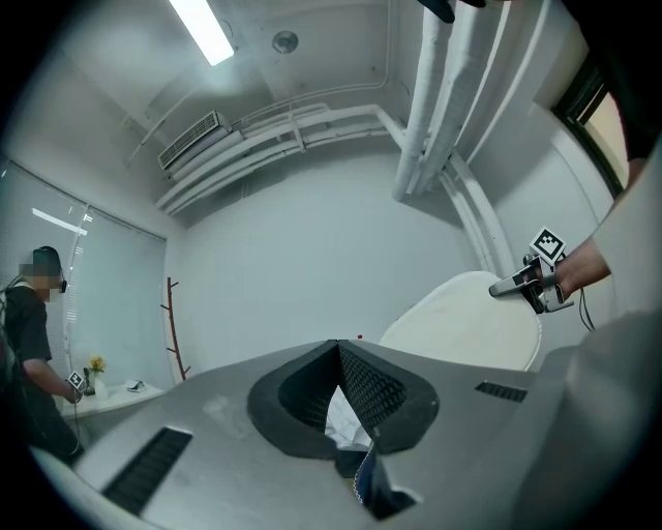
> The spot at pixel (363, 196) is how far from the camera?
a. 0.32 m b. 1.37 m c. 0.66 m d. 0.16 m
b.
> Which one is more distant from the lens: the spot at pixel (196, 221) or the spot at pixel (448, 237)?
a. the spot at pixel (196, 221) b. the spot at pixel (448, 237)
a.
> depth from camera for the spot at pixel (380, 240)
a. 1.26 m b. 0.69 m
a.
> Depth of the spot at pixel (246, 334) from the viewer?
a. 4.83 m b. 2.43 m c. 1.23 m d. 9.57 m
c.
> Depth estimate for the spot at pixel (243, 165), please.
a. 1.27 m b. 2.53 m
a.
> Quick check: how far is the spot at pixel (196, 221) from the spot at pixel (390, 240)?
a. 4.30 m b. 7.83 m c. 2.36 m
c.
